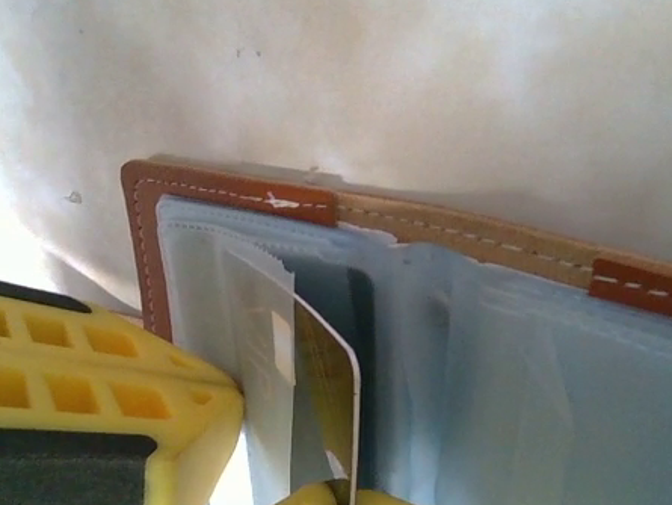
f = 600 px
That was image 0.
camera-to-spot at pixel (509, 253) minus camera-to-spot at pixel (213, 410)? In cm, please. -2.7 centimetres
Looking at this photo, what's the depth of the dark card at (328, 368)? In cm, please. 9.8 centimetres
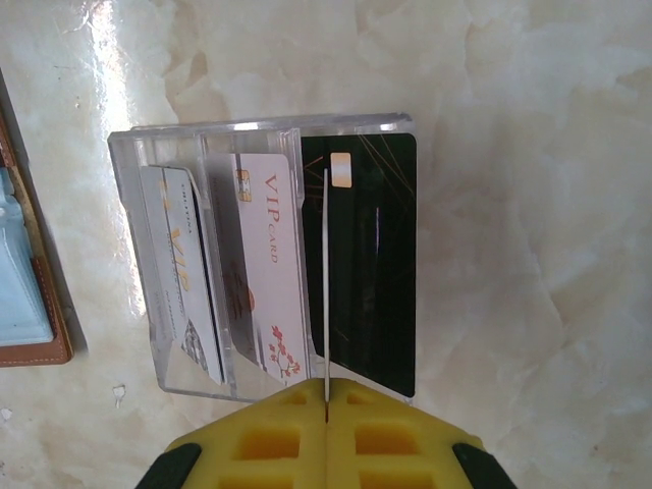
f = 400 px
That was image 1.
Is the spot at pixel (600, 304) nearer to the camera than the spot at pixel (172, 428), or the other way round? the spot at pixel (600, 304)
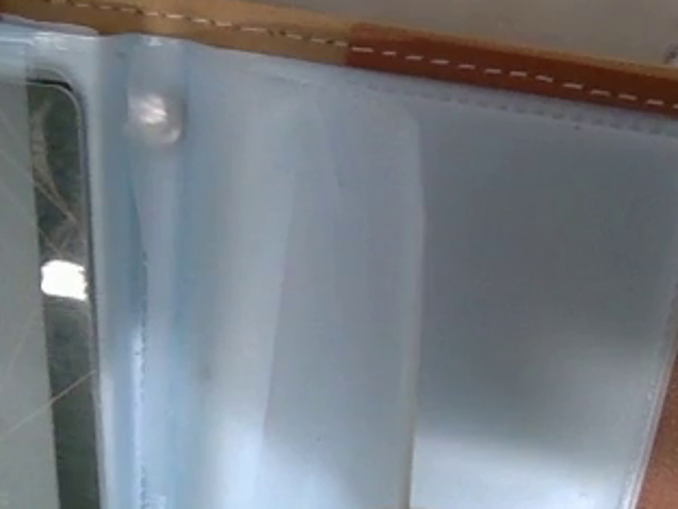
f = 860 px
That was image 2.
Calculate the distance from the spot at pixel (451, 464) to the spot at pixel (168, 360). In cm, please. 4.1 centimetres
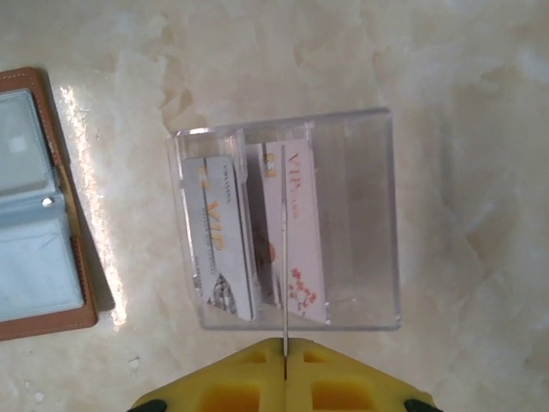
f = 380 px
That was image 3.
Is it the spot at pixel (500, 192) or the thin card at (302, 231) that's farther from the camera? the spot at pixel (500, 192)
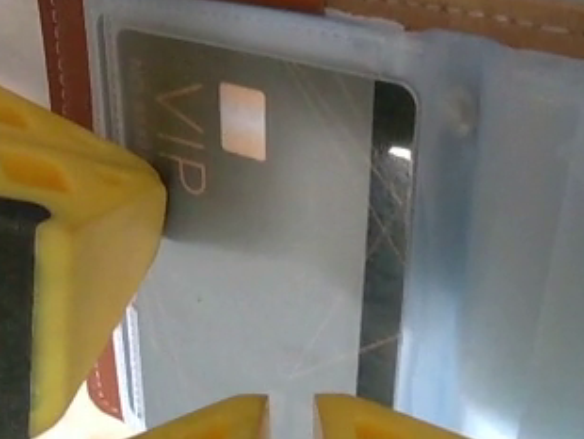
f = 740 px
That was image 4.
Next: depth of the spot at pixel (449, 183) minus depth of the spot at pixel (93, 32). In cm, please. -2.5 centimetres
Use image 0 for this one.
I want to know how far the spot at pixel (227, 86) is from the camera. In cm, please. 11.1 centimetres
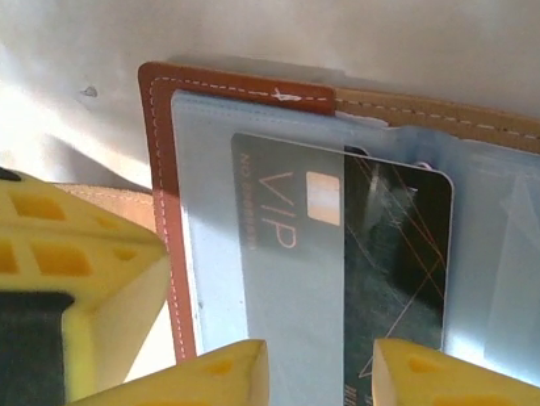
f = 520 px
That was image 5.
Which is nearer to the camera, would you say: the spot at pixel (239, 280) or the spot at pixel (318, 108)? the spot at pixel (318, 108)
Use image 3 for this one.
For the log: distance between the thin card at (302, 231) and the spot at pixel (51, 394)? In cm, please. 21.9 centimetres
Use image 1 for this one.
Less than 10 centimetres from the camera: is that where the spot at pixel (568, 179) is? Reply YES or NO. NO
